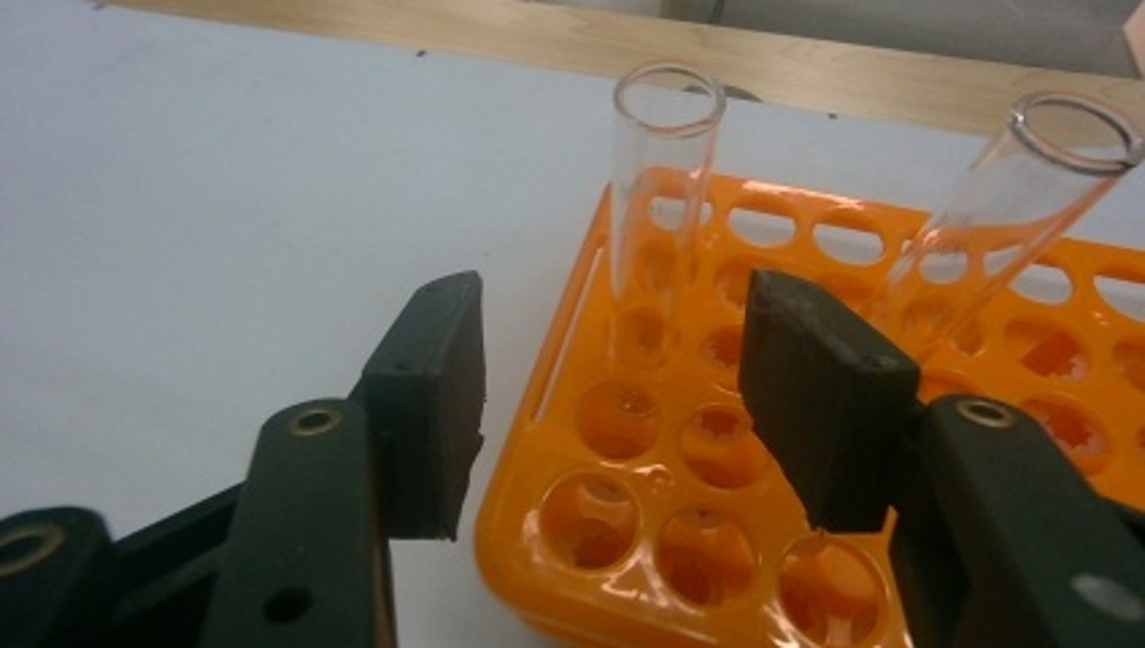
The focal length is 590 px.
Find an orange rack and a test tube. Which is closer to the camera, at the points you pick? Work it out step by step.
Orange rack: at (649, 546), depth: about 10.9 cm
Test tube: at (1062, 152), depth: about 6.9 cm
Comparison: 6.9 < 10.9
Closer to the camera: test tube
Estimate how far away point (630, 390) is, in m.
0.129
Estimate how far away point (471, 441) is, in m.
0.092
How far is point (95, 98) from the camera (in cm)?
27.8
